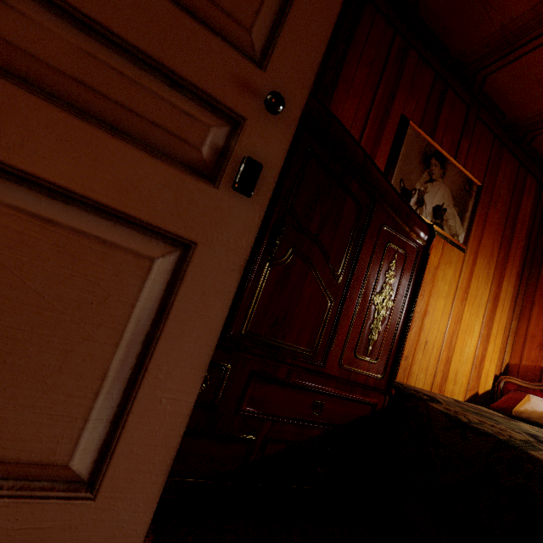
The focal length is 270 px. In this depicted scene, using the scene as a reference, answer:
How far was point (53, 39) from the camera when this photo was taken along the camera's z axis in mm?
560

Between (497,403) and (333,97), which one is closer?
(333,97)

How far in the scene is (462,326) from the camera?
90.0 inches

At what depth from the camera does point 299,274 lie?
1.01 meters

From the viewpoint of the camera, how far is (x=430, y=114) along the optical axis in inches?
81.5

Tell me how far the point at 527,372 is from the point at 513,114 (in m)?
2.28

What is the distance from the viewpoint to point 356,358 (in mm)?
1144

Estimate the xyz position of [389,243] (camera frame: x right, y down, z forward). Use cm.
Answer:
(53, -13, 121)

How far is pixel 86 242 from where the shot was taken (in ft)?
1.94

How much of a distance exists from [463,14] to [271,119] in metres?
2.08

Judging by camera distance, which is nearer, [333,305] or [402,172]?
[333,305]

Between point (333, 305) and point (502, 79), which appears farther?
point (502, 79)

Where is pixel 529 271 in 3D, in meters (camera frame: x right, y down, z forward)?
(2.57, 0.00, 2.71)

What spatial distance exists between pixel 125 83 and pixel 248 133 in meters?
0.30

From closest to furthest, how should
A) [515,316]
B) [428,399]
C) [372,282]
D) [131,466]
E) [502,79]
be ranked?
[131,466] < [372,282] < [428,399] < [502,79] < [515,316]

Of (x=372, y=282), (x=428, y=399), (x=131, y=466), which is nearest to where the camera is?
(x=131, y=466)

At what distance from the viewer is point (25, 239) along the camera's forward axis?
55 cm

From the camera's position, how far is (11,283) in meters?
0.54

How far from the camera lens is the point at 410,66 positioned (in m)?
1.97

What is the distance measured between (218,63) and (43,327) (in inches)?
29.5

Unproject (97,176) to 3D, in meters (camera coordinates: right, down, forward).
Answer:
(-0.38, -0.21, 0.60)

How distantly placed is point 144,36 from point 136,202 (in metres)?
0.38

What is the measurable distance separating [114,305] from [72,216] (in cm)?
21
